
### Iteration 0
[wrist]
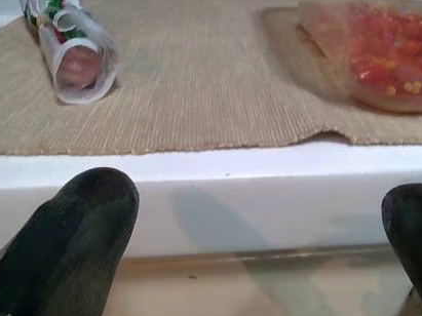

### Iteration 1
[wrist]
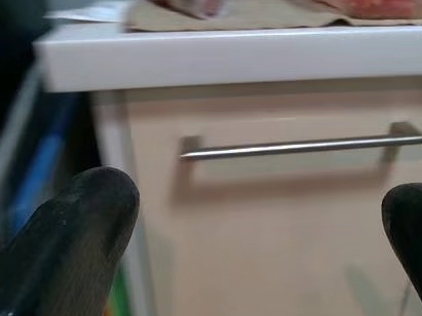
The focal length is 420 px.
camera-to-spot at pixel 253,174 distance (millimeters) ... 357
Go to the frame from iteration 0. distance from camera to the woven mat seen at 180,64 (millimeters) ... 230
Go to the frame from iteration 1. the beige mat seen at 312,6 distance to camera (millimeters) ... 386
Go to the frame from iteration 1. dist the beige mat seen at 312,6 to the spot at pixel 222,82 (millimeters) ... 148
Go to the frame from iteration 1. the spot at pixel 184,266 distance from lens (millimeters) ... 402
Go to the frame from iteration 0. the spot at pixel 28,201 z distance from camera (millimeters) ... 145
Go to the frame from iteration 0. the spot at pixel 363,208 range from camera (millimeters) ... 152
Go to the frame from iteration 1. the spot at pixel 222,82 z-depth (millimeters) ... 304
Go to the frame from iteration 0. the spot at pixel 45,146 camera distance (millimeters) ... 162
